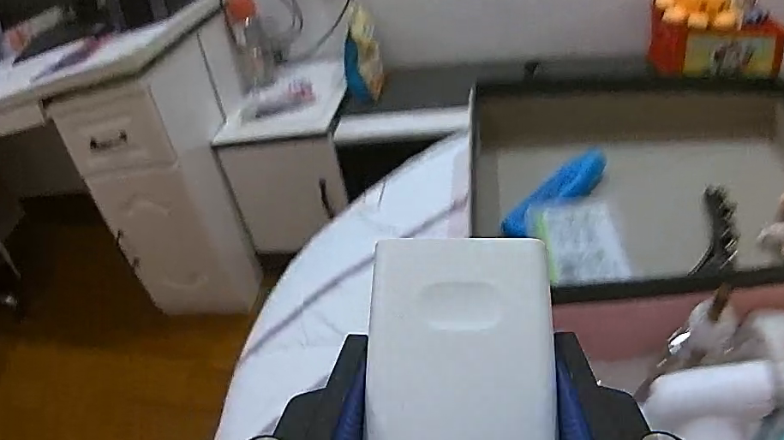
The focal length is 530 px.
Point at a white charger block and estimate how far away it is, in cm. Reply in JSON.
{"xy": [460, 323], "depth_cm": 10.5}
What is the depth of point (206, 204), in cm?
111.2
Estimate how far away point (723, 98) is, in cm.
41.3
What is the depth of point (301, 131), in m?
1.11
